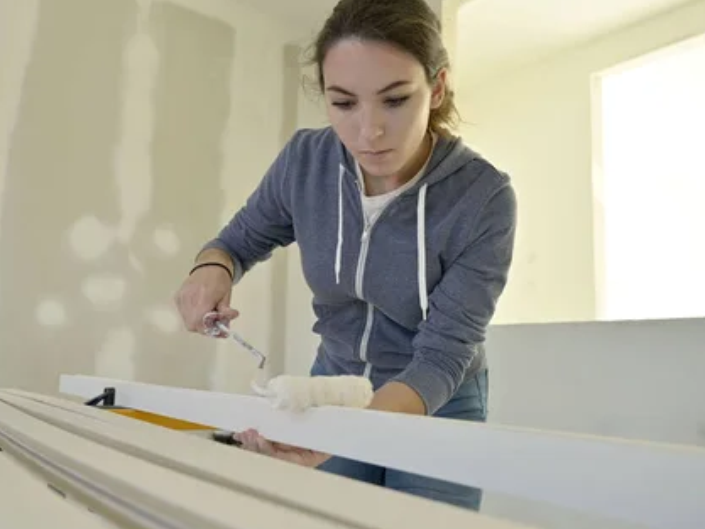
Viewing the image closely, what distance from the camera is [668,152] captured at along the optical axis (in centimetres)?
353

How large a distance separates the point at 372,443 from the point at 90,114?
241 centimetres

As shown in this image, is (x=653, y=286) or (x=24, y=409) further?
(x=653, y=286)

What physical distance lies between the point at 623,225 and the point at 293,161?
8.42ft

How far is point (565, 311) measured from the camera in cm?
299

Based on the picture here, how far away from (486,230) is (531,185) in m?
2.23

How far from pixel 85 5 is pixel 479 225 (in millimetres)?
2302

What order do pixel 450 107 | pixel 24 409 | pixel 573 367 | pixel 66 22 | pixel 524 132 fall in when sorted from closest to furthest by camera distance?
1. pixel 24 409
2. pixel 450 107
3. pixel 573 367
4. pixel 66 22
5. pixel 524 132

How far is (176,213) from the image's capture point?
9.39 ft

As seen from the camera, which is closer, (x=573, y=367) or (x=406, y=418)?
(x=406, y=418)

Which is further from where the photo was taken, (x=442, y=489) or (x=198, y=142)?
(x=198, y=142)

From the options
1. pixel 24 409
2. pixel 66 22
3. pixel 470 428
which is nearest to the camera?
pixel 470 428

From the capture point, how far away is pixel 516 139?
3270mm

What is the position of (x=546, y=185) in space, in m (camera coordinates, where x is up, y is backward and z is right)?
(0.36, -3.14, 0.87)

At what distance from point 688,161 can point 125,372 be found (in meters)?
2.91

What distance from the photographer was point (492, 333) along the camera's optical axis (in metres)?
2.35

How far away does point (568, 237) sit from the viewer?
3.03 meters

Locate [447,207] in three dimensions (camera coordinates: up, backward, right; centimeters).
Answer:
(9, -108, 15)

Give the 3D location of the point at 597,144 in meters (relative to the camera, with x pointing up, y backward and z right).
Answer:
(0.52, -3.01, 1.06)

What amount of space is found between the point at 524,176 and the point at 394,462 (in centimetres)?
277

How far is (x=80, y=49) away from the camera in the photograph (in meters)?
2.68

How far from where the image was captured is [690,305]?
11.7ft

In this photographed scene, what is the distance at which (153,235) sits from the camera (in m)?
2.77
